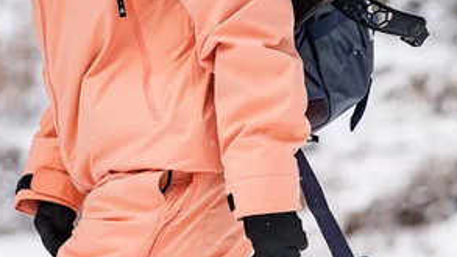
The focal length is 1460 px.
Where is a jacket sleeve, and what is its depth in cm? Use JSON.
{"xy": [46, 172], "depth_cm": 276.3}
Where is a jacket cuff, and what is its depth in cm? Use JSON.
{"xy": [265, 195], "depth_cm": 231.8}
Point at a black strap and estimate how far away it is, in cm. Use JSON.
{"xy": [340, 243], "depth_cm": 264.0}
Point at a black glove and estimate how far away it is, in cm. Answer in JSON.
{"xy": [276, 243], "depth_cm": 231.9}
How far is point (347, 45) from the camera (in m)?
2.58
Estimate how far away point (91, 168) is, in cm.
251.2
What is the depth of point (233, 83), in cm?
232.4
